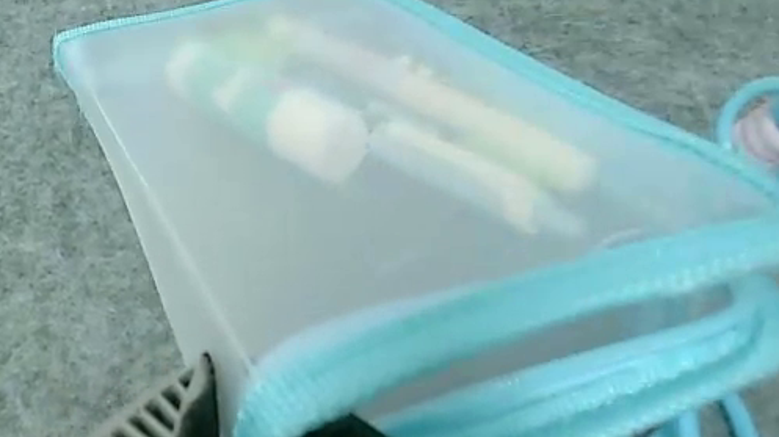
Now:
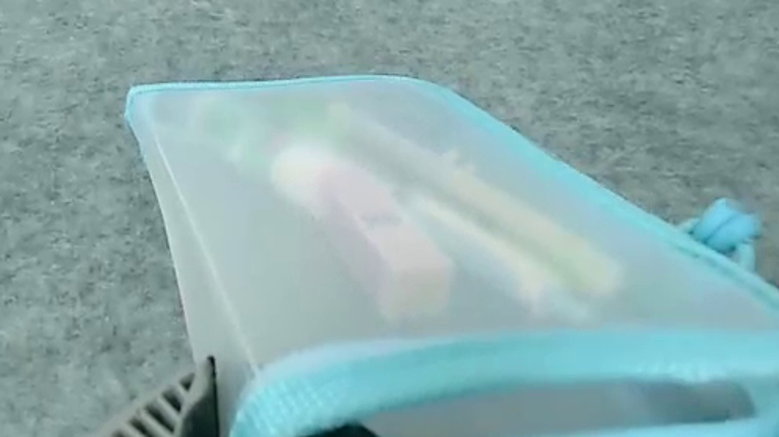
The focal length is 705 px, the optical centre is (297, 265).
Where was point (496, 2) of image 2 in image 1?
out of view
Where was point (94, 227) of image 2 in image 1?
out of view
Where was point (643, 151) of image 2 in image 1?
[508, 33]
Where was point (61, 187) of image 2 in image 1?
out of view
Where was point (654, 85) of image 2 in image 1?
out of view
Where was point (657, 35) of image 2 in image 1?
out of view
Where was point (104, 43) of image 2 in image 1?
out of view
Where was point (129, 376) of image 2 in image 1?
out of view
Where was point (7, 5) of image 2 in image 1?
out of view
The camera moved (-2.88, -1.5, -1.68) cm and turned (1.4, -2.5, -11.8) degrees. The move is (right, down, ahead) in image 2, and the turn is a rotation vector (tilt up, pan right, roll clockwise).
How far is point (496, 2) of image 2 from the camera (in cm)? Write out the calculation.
Match in image 1: out of view, so can't triangulate
Depth ≈ 31.0 cm
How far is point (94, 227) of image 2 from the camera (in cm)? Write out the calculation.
Match in image 1: out of view, so can't triangulate
Depth ≈ 24.2 cm
